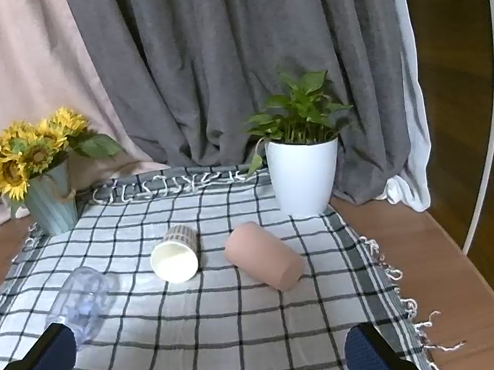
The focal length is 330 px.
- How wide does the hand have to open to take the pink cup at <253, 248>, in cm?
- 6.6 cm
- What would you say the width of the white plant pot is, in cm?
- 11.9 cm
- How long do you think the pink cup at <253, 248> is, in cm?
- 12.0 cm
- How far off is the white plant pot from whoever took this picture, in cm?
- 55.0 cm
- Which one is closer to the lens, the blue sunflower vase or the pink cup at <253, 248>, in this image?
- the pink cup
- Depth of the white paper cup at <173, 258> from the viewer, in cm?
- 49.7 cm
